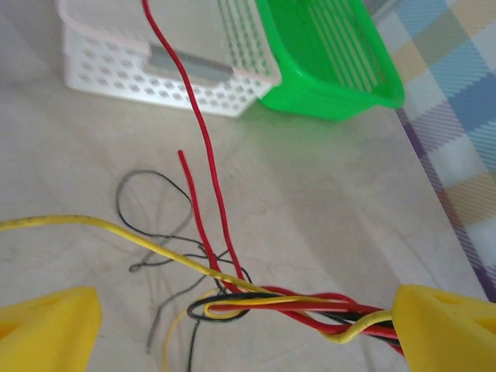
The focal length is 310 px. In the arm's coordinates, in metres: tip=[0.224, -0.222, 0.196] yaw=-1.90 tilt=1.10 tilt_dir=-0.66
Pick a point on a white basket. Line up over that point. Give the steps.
White basket: pixel (116, 57)
Where the gripper would land: (113, 342)
Offset right in the image ≈ -0.057 m
Offset up in the image ≈ 0.204 m
Image right, in the arm's axes = (cos(yaw), sin(yaw)) = (cos(-1.90), sin(-1.90)) = (-0.323, -0.946)
Image up, in the arm's axes = (-sin(yaw), cos(yaw)) = (0.946, -0.323)
Move = offset right × image right + offset up × image up = -0.057 × (-0.323, -0.946) + 0.204 × (0.946, -0.323) = (0.211, -0.012) m
New position = tip + move = (0.224, -0.222) + (0.211, -0.012) = (0.435, -0.234) m
Distance to move = √(0.211² + (-0.012)²) = 0.211 m
Already lined up (within 0.02 m)? 0.211 ≥ 0.02, so no
